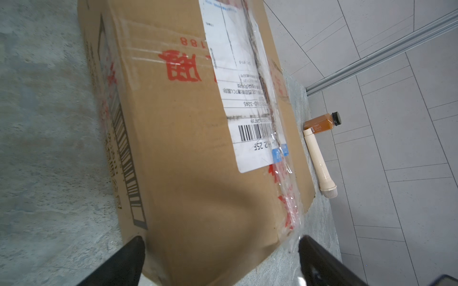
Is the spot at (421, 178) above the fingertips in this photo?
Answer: Yep.
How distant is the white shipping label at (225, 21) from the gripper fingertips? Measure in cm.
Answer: Around 15.0 centimeters, I'd say.
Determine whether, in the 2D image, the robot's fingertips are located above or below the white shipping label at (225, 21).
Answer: In the 2D image, the robot's fingertips are below the white shipping label at (225, 21).
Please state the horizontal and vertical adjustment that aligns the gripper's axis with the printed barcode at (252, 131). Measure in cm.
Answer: Go 2.4 centimeters right and 4.8 centimeters up.
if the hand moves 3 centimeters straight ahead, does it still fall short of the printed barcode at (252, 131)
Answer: yep
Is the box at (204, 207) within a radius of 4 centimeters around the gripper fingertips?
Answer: yep
